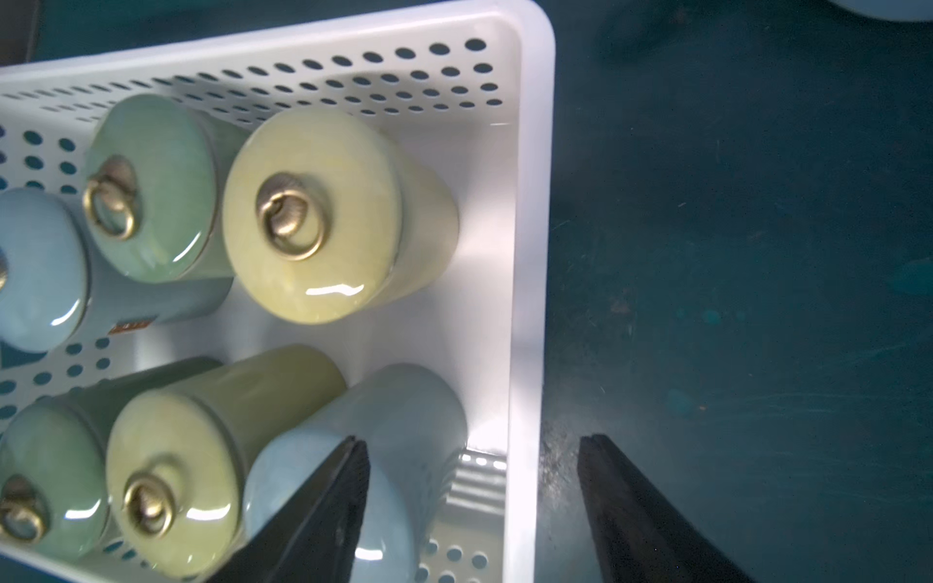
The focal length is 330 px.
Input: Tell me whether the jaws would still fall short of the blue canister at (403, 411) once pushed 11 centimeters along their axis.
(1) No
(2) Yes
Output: 1
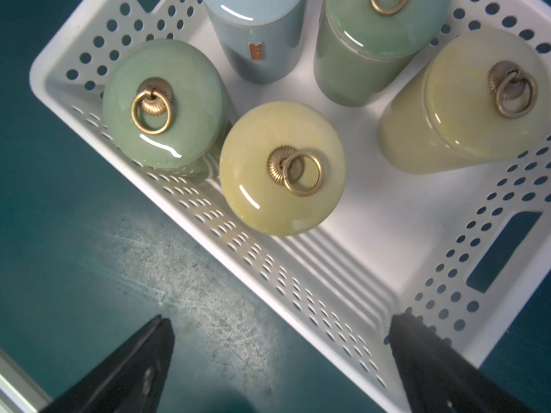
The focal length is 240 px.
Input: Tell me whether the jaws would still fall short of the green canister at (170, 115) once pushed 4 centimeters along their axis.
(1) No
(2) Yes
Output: 2
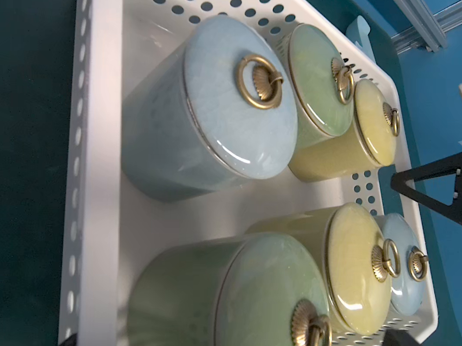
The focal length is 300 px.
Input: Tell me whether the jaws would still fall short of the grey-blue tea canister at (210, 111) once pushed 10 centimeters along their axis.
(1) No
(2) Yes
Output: 1
